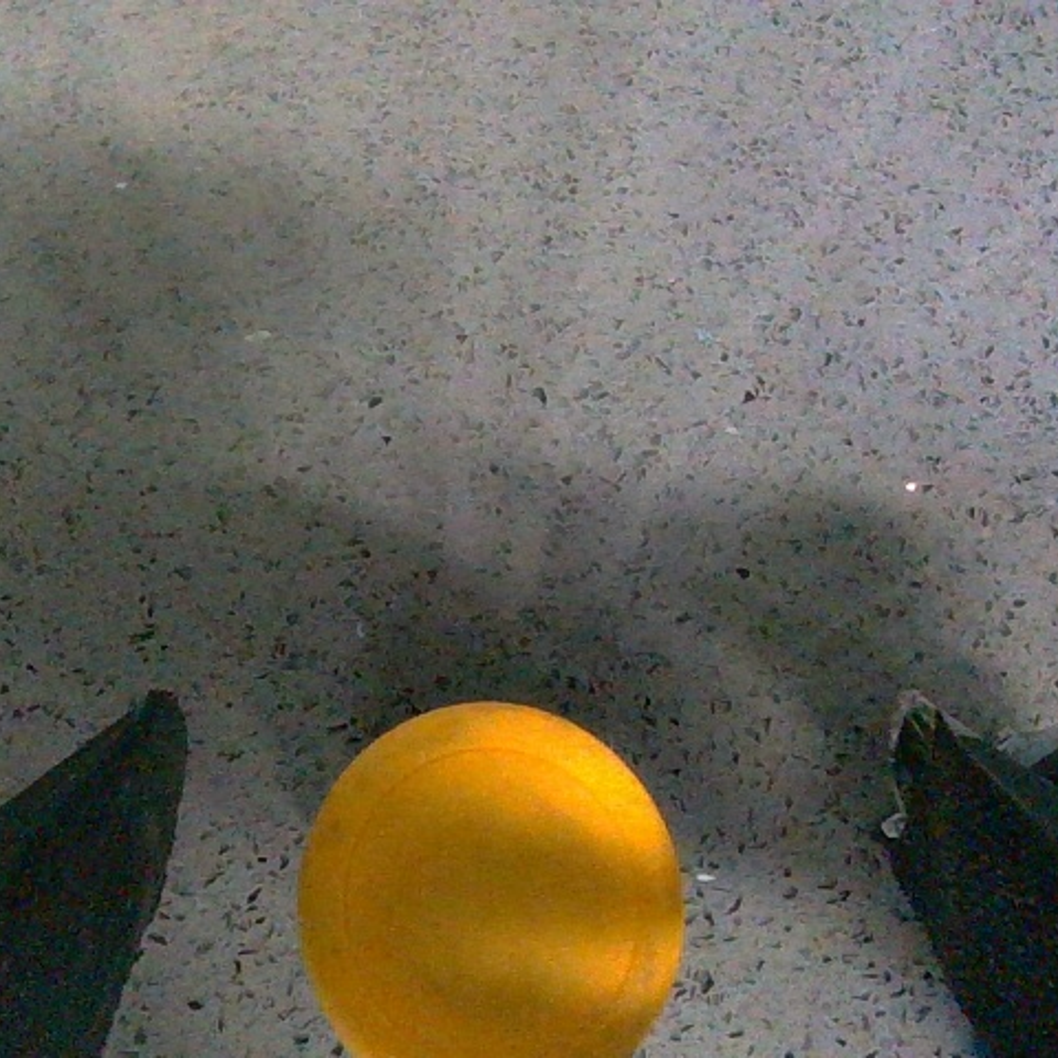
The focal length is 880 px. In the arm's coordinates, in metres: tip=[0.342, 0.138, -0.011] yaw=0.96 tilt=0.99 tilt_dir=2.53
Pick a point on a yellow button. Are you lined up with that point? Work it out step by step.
Yellow button: pixel (492, 884)
Where the gripper would land if lowered straight down: (532, 726)
Error right in the image ≈ -0.005 m
Error up in the image ≈ -0.018 m
Image right, in the arm's axes = (cos(yaw), sin(yaw)) = (cos(0.96), sin(0.96)) = (0.574, 0.819)
Image up, in the arm's axes = (-sin(yaw), cos(yaw)) = (-0.819, 0.574)
Move = error right × image right + error up × image up = -0.005 × (0.574, 0.819) + (-0.018) × (-0.819, 0.574) = (0.012, -0.014) m
Goal = tip + move = (0.342, 0.138) + (0.012, -0.014) = (0.354, 0.124) m
Distance to move = √(0.012² + (-0.014)²) = 0.018 m
Lined up (within 0.02 m)? 0.018 < 0.02, so yes
